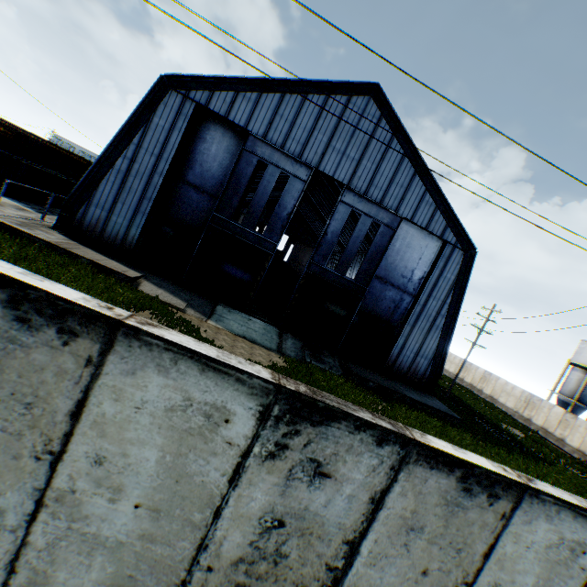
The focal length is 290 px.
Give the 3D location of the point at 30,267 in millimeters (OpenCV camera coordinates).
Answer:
(-10240, -1019, 11438)

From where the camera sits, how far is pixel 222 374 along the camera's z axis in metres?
2.15

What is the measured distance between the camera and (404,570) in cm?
260

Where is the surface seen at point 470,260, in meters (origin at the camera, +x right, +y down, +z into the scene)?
(12.83, -2.42, 21.22)

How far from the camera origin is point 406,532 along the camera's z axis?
2.54m

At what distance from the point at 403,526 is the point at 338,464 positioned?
34.2 inches

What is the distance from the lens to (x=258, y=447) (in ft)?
7.43

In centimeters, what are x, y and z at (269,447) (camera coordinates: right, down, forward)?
(-19, 119, 228)

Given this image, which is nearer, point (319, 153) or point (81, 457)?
point (81, 457)

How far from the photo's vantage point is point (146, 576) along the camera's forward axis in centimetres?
229

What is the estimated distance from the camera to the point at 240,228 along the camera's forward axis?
18.9 metres

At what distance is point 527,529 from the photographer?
2.71m

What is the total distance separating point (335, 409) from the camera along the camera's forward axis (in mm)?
2303

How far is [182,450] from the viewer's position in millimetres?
2191

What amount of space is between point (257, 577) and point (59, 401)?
6.91 ft

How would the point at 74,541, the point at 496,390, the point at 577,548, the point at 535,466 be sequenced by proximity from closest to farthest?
the point at 74,541 < the point at 577,548 < the point at 535,466 < the point at 496,390

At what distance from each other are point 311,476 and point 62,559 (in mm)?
1941

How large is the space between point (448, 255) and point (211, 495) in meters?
22.7

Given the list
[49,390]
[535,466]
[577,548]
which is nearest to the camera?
[49,390]

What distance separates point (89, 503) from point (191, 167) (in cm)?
1973

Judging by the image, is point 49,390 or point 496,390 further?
point 496,390

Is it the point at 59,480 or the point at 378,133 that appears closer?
the point at 59,480

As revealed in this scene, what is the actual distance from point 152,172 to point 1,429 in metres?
19.2
